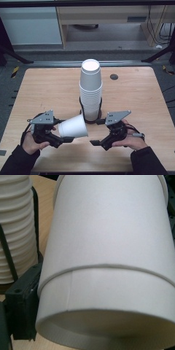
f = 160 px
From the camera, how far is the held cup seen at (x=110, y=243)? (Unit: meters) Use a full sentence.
Seen from the camera, the held cup seen at (x=110, y=243) lies at a depth of 0.058 metres.
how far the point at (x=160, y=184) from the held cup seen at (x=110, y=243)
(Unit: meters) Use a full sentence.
The direct distance between the point at (x=160, y=184) and the held cup seen at (x=110, y=243) works out to 0.060 metres.
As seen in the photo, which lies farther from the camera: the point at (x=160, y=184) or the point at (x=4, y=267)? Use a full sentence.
Of the two, the point at (x=160, y=184) and the point at (x=4, y=267), the farther is the point at (x=4, y=267).
